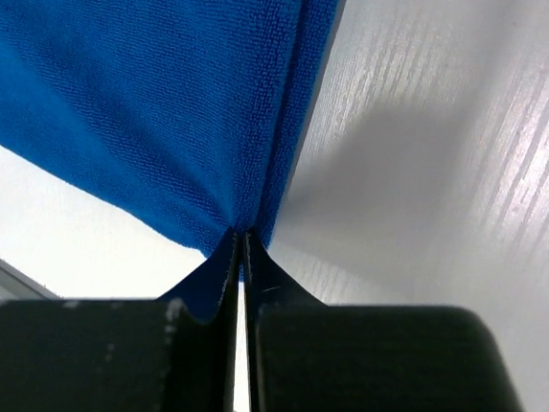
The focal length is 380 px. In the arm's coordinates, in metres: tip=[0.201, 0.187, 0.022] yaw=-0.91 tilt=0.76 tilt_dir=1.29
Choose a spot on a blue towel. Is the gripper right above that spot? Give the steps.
Blue towel: pixel (127, 83)
Going straight down, the gripper lands at: (247, 226)
Error right in the image ≈ -0.058 m
Error up in the image ≈ 0.055 m
Image right, in the arm's axes = (cos(yaw), sin(yaw)) = (cos(-0.91), sin(-0.91)) = (0.614, -0.790)
Image up, in the arm's axes = (-sin(yaw), cos(yaw)) = (0.790, 0.614)
Move = error right × image right + error up × image up = -0.058 × (0.614, -0.790) + 0.055 × (0.790, 0.614) = (0.008, 0.080) m
Target = tip + move = (0.201, 0.187) + (0.008, 0.080) = (0.209, 0.267) m
Length of the move = √(0.008² + 0.080²) = 0.080 m
Lined up (within 0.02 m)? 0.080 ≥ 0.02, so no
